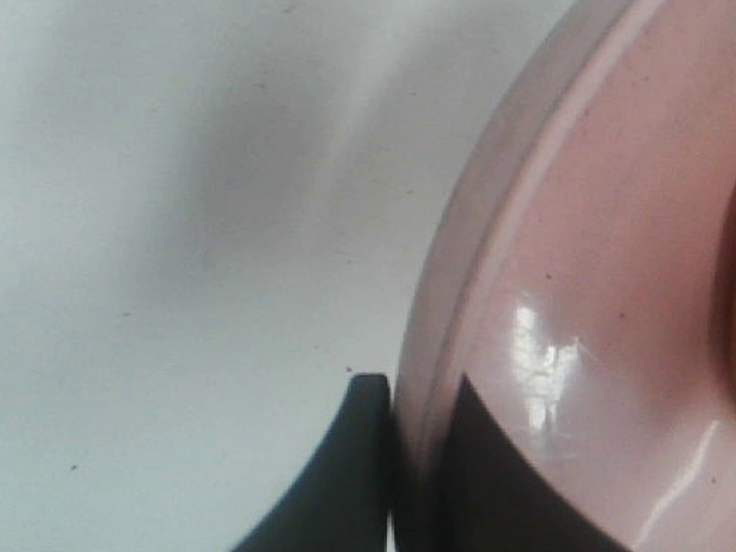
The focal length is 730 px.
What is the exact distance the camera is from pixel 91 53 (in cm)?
17.7

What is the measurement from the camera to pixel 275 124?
202 mm

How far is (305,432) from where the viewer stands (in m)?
0.23

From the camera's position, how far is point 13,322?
185 mm

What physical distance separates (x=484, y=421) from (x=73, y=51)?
13.6 cm

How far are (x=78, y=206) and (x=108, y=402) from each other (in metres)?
0.05

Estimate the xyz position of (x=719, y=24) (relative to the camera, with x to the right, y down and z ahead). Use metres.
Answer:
(0.058, -0.042, 0.118)

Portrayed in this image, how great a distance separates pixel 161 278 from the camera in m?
0.20

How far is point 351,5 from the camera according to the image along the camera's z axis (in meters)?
0.20

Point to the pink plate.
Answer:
(581,275)

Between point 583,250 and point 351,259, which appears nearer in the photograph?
point 583,250

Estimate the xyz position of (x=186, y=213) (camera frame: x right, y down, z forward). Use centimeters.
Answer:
(-4.9, -1.7, 19.7)

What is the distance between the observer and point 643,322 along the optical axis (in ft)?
0.46

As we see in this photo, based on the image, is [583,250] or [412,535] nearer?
[412,535]

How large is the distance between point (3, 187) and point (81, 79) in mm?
31

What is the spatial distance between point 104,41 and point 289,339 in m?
0.10

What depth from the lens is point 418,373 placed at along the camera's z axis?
0.328ft

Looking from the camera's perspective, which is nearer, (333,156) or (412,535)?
(412,535)
